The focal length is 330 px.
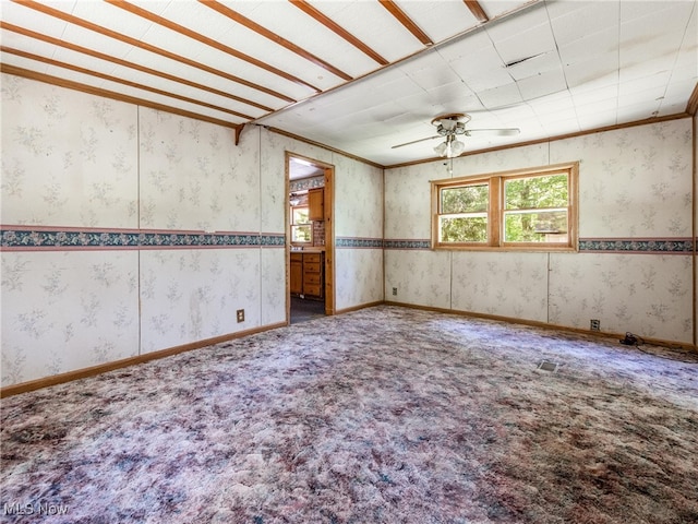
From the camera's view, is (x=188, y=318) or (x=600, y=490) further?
(x=188, y=318)

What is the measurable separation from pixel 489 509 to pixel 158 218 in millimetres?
3405

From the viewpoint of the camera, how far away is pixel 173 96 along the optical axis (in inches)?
119

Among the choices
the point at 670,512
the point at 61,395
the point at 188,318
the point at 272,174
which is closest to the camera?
the point at 670,512

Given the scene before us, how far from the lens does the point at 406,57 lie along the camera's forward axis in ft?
7.91

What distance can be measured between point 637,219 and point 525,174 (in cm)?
141

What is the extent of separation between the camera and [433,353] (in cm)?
335

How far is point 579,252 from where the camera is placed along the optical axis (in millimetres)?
4195

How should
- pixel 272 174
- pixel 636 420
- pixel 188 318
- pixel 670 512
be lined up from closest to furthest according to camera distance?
pixel 670 512
pixel 636 420
pixel 188 318
pixel 272 174

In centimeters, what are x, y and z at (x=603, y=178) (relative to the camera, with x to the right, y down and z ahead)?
(310, -101, 402)

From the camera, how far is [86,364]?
111 inches

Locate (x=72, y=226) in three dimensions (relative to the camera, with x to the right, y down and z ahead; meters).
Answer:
(-2.29, -0.29, 2.74)

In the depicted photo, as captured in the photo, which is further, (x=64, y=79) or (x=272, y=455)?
(x=64, y=79)

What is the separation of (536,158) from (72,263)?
5.35 metres

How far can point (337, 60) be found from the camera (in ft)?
8.05

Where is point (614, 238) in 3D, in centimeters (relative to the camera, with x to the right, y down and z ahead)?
(318, -28, 396)

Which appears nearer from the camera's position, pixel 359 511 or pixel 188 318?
pixel 359 511

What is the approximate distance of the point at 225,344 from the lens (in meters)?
3.66

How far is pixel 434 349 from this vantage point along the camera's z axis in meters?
3.46

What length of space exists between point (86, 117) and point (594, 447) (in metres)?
4.32

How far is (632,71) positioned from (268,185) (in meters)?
3.67

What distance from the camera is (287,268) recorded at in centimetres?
440

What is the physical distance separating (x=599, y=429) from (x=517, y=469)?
2.49 ft
